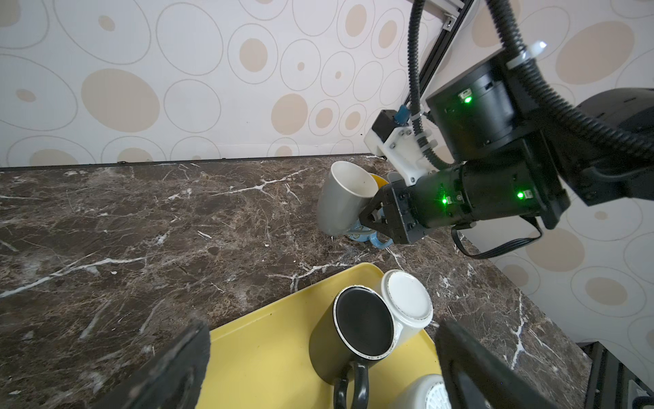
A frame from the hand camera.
<question>Image-space vertical direction of the yellow tray near (260, 369) relative to the grey speckled mug near (355, 181): up or down?</question>
<answer>down</answer>
<question>Which way in the image, up or down, should the robot move the back black mug near (353, 339) to put it at the grey speckled mug near (355, 181)?</question>
<answer>up</answer>
<question>From the camera's view, does the yellow tray near (260, 369) sit left or right of the gripper?</question>
<answer>left</answer>
<question>Quick one: is the back black mug near (353, 339) farther from the lens than the grey speckled mug near (355, 181), or closer?</question>
<answer>closer</answer>
<question>State whether the gripper appears to the left or right of the grey speckled mug near (355, 181) in the photo.</question>
<answer>left</answer>
<question>For avoiding the back black mug near (353, 339), which lateral direction is correct for the gripper?</question>
<answer>left</answer>
